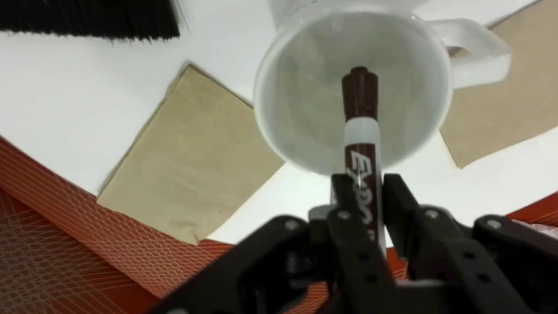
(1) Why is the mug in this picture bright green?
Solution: It isn't green; the mug is white.
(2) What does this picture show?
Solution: A black robotic gripper holds a dark reddish-brown Expo marker over a white mug, with brown paper-like pieces and a black brush-like object nearby.
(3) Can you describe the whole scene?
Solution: A black gripper reaches in from the bottom, holding a capped Expo marker above a white mug. The mug stands on a white surface with flat brown pieces on either side and something black with bristles at the upper left. A reddish-orange patterned surface shows along the bottom.
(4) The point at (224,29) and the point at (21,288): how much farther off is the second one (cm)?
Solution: 46.2 centimeters
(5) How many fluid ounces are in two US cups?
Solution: 16 fluid ounces
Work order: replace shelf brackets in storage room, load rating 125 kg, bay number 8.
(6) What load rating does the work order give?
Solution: 125 kg
